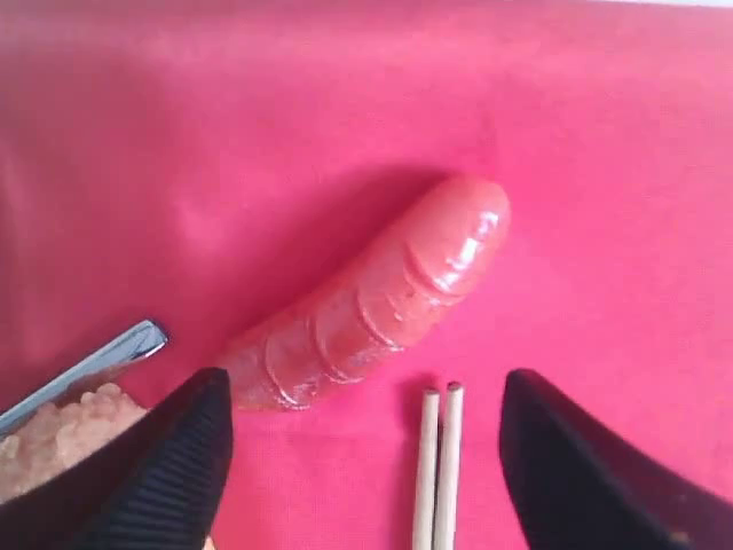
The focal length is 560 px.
Input: How far is the red sausage laterally from where the fingertips are?
Output: Right by 0.2 cm
Input: Is the red sausage beyond where the jaws end up after a 1.1 cm advance along their pointing direction?
Output: Yes
Input: Which direction, up or down in its own view, must the hand go to point right at the red sausage?
Output: Up
